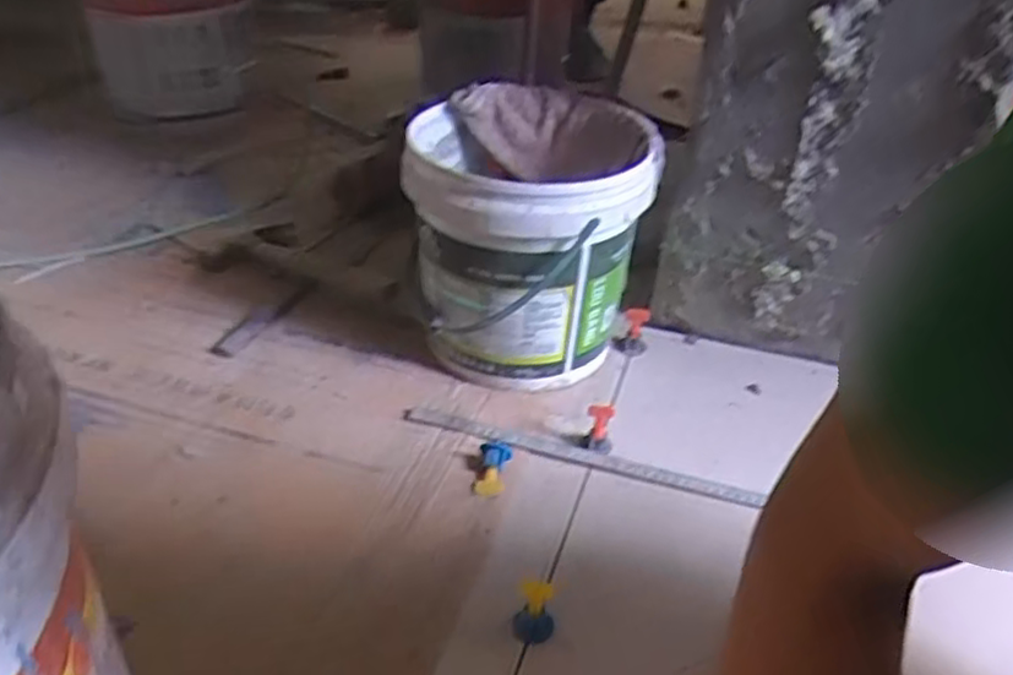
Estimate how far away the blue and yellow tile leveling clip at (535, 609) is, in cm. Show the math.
Edges: (533, 580), (533, 645)
Real span ≈ 5.1 cm
Span in the image = 645 - 580 = 65 px
Focal length ≈ 810 px
Depth = focal length · real span / span in the image = 810 · 5.1 / 65 = 63.6 cm
